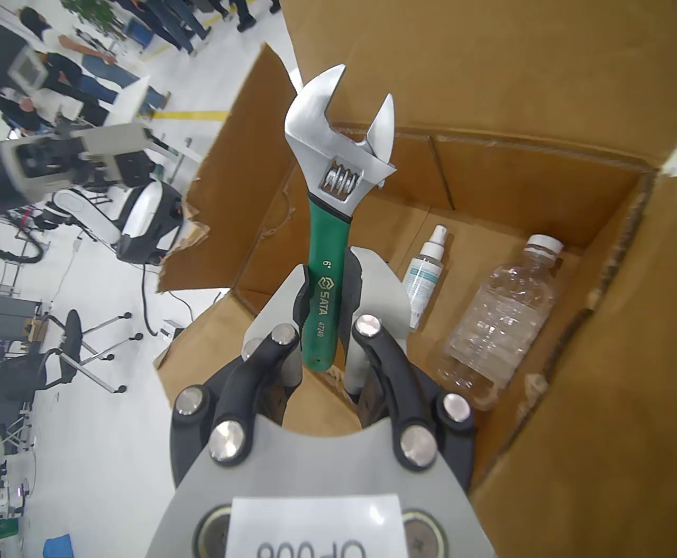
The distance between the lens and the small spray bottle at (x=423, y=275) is 10.7 inches.
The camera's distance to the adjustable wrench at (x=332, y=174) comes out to 4.3 inches.
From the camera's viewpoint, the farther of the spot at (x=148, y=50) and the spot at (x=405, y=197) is the spot at (x=148, y=50).
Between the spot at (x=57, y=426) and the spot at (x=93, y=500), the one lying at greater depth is the spot at (x=57, y=426).
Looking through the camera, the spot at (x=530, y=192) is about 8.1 inches away.
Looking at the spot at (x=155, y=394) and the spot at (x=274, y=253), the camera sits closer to the spot at (x=274, y=253).
